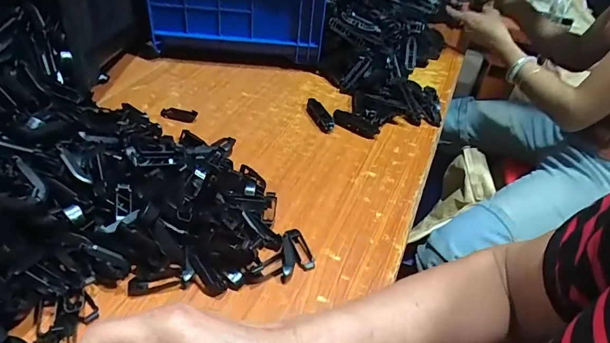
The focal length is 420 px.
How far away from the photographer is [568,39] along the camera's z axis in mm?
890

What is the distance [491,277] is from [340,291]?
0.161m

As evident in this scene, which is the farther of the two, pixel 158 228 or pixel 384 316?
pixel 158 228

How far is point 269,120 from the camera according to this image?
2.132 feet

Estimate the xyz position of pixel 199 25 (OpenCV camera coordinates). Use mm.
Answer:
(-183, -252, 723)

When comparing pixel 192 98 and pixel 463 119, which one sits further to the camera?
pixel 463 119

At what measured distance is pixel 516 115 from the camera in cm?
92.2

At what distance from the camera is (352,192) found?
545 millimetres

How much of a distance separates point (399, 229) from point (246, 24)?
448 millimetres

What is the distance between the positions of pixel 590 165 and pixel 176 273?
72.7 centimetres

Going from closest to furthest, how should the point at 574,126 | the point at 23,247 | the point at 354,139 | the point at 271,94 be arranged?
the point at 23,247, the point at 354,139, the point at 271,94, the point at 574,126

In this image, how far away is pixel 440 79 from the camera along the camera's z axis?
795 mm

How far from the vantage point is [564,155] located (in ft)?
2.588

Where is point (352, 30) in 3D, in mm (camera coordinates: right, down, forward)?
(84, -248, 738)

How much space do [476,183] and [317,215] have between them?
494 millimetres

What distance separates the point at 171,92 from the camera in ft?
2.275

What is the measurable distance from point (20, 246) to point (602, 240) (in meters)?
0.465

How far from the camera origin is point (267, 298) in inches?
16.66

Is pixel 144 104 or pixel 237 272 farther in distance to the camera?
pixel 144 104

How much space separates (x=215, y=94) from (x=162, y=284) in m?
0.372

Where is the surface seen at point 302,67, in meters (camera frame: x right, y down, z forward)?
(-0.004, -0.193, 0.775)

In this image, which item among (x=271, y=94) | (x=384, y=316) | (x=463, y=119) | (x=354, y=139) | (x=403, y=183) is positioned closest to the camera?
(x=384, y=316)

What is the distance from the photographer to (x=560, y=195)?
731 mm
